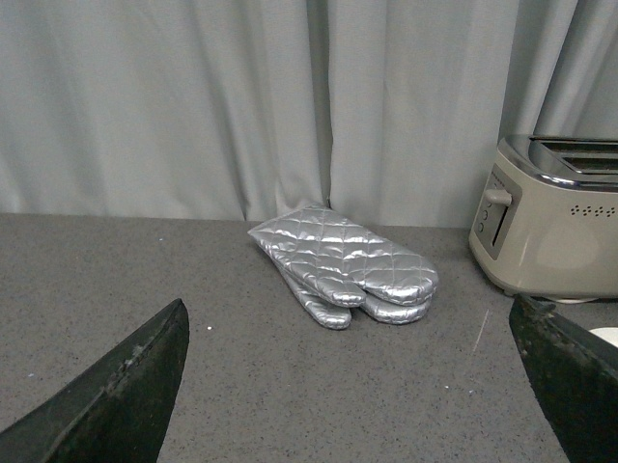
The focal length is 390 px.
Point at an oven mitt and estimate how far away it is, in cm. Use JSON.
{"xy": [348, 271], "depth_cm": 52.9}
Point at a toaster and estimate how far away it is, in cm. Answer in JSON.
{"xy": [550, 217], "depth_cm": 45.5}
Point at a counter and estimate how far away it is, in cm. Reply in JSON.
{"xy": [252, 377], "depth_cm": 41.6}
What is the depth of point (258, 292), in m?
0.536
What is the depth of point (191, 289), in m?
0.536
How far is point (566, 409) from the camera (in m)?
0.080
